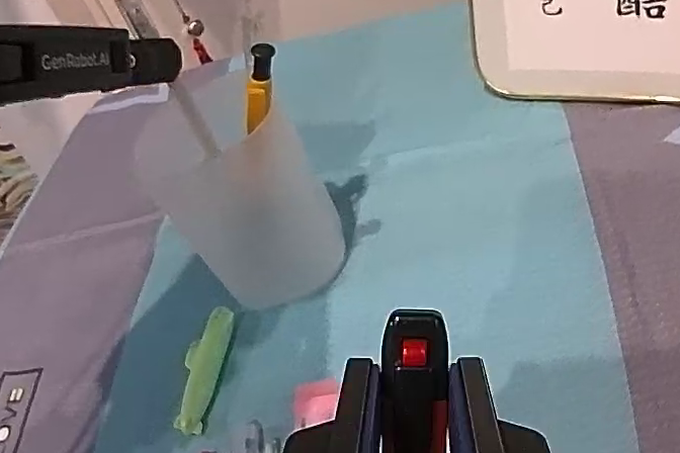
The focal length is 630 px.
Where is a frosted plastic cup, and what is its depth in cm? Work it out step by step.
Position in the image: (251, 206)
Edge pixels: (173, 224), (306, 157)
Apparent span = √((306 - 173)² + (224 - 157)²) = 149 px
Physical span ≈ 6.6 cm
Distance from the camera = focal length · physical span / apparent span = 630 · 6.6 / 149 = 27.9 cm
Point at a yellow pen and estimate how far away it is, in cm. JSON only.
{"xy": [262, 56], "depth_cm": 22.9}
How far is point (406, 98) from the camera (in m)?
0.395
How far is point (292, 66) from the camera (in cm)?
47.4
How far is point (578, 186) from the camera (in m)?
0.302
